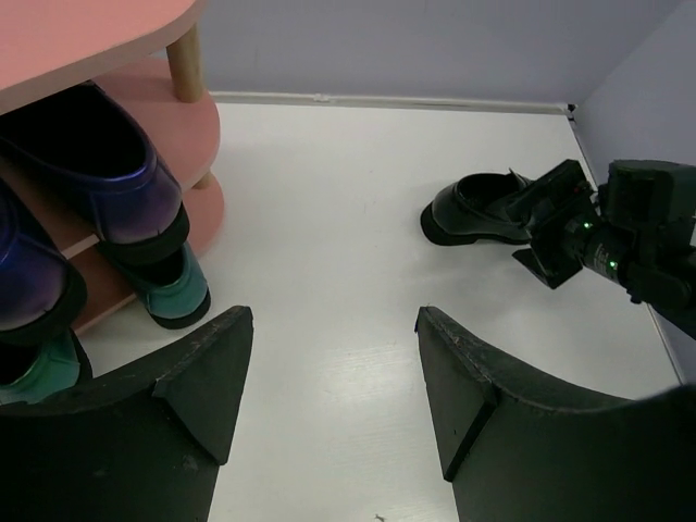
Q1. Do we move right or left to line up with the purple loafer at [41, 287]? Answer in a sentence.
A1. Relative to my fingers, the purple loafer at [41, 287] is on my left.

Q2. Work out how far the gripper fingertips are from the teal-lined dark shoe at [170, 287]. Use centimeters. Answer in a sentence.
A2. The teal-lined dark shoe at [170, 287] lies roughly 33.5 centimeters from the fingertips.

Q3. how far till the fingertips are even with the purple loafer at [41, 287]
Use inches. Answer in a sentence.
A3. To be level with the purple loafer at [41, 287], the gripper must still advance 3.5 inches.

